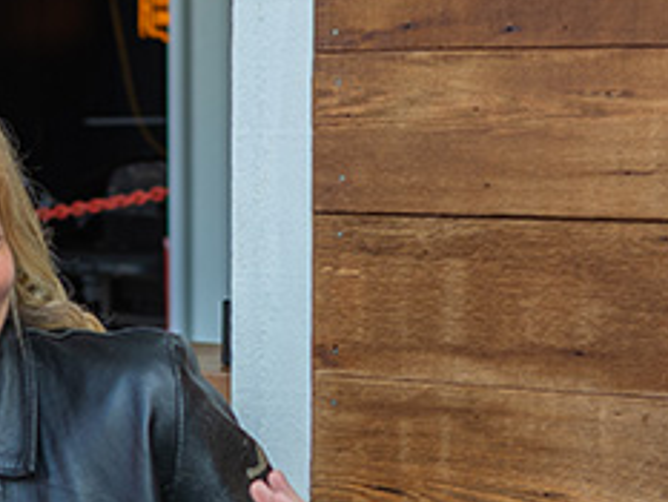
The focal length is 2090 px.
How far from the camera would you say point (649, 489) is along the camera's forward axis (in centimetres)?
217

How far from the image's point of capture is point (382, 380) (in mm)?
2286

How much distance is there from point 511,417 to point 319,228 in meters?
0.29

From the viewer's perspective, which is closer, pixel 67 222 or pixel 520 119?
pixel 520 119

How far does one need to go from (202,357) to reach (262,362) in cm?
64

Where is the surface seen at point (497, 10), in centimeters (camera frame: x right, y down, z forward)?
(16, -25, 219)

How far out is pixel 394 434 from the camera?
2.29 metres

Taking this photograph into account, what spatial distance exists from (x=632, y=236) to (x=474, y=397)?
24cm

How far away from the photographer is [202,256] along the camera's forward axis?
346 cm

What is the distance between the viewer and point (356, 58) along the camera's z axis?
7.44 ft

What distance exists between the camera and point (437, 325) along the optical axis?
2.25 meters

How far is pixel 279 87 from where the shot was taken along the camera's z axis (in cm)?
232

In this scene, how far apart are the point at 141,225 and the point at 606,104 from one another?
12.9 feet

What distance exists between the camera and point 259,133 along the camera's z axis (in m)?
2.34

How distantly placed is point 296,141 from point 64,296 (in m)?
0.47

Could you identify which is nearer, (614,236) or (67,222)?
(614,236)

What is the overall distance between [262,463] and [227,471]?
2.9 inches

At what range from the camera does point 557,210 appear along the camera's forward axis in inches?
85.8

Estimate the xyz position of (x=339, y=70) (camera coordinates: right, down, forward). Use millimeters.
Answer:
(5, -194, 2280)

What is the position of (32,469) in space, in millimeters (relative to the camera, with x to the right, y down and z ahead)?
(-258, 189, 1791)
